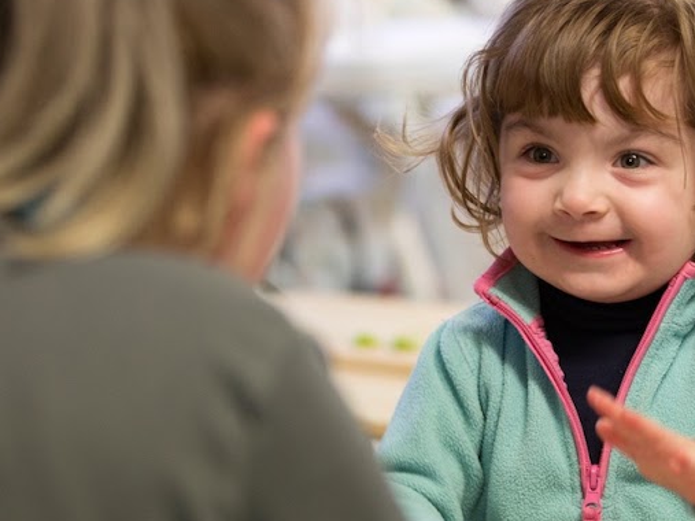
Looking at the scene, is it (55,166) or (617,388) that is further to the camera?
(617,388)

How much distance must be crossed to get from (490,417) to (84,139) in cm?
57

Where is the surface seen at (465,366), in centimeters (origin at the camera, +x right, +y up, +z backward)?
(8, -7, -119)

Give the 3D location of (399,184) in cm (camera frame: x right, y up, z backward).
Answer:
(10, 15, -345)

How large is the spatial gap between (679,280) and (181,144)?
0.55m

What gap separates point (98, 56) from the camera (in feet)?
2.19

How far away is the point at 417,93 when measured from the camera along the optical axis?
3.05m

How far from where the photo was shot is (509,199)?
1.16 meters

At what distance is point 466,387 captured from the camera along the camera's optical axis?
1186 mm

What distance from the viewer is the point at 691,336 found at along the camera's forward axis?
3.83 feet

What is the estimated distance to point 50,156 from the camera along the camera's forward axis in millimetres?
676

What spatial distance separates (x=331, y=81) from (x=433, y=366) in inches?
72.7

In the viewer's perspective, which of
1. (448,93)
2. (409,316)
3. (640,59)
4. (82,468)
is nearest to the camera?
(82,468)

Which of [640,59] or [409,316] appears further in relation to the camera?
[409,316]

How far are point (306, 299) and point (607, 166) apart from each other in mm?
1034

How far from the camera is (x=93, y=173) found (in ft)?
2.19

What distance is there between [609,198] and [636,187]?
2 cm

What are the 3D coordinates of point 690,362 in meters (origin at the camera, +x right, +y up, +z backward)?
(0.22, -0.07, -1.15)

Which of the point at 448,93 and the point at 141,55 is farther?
the point at 448,93

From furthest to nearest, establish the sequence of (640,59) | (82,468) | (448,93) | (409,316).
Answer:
(448,93), (409,316), (640,59), (82,468)

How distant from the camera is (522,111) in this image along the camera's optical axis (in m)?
1.16

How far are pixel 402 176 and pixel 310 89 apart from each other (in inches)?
105

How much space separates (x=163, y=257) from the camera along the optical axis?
0.67 meters
